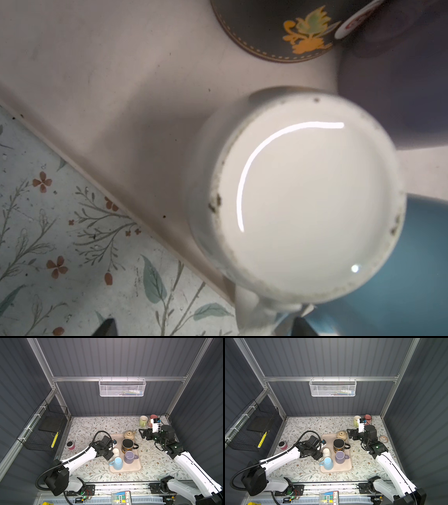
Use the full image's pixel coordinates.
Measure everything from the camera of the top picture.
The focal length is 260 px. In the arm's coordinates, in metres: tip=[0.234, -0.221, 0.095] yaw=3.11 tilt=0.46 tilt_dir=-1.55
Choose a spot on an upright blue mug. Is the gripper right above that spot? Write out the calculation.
Upright blue mug: at (436, 293)
Going straight down, the gripper lands at: (205, 262)
Gap right in the image ≈ 0.071 m
Gap up in the image ≈ 0.019 m, after correcting for the viewing angle (in raw pixels, the point is below the landing spot)
Image right, in the arm's axes = (cos(yaw), sin(yaw)) = (cos(3.11), sin(3.11)) = (-1.000, 0.032)
Image up, in the arm's axes = (-sin(yaw), cos(yaw)) = (-0.032, -1.000)
Move = gap right × image right + gap up × image up = 0.071 × (-1.000, 0.032) + 0.019 × (-0.032, -1.000) = (-0.072, -0.017) m
Target = tip + move = (0.234, -0.221) + (-0.072, -0.017) = (0.162, -0.238) m
Length of the move = √((-0.072)² + (-0.017)²) = 0.074 m
Lined up (within 0.02 m)? 0.074 ≥ 0.02, so no
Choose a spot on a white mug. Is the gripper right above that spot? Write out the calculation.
White mug: at (305, 201)
Going straight down, the gripper lands at: (205, 262)
Gap right in the image ≈ 0.029 m
Gap up in the image ≈ 0.046 m
Image right, in the arm's axes = (cos(yaw), sin(yaw)) = (cos(3.11), sin(3.11)) = (-1.000, 0.032)
Image up, in the arm's axes = (-sin(yaw), cos(yaw)) = (-0.032, -1.000)
Move = gap right × image right + gap up × image up = 0.029 × (-1.000, 0.032) + 0.046 × (-0.032, -1.000) = (-0.030, -0.045) m
Target = tip + move = (0.234, -0.221) + (-0.030, -0.045) = (0.204, -0.266) m
Length of the move = √((-0.030)² + (-0.045)²) = 0.054 m
Lined up (within 0.02 m)? 0.054 ≥ 0.02, so no
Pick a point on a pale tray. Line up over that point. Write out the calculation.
Pale tray: at (92, 70)
Going straight down, the gripper lands at: (205, 262)
Gap right in the image ≈ -0.073 m
Gap up in the image ≈ 0.118 m
Image right, in the arm's axes = (cos(yaw), sin(yaw)) = (cos(3.11), sin(3.11)) = (-1.000, 0.032)
Image up, in the arm's axes = (-sin(yaw), cos(yaw)) = (-0.032, -1.000)
Move = gap right × image right + gap up × image up = -0.073 × (-1.000, 0.032) + 0.118 × (-0.032, -1.000) = (0.069, -0.120) m
Target = tip + move = (0.234, -0.221) + (0.069, -0.120) = (0.303, -0.341) m
Length of the move = √(0.069² + (-0.120)²) = 0.138 m
Lined up before the move (within 0.02 m)? 0.138 ≥ 0.02, so no
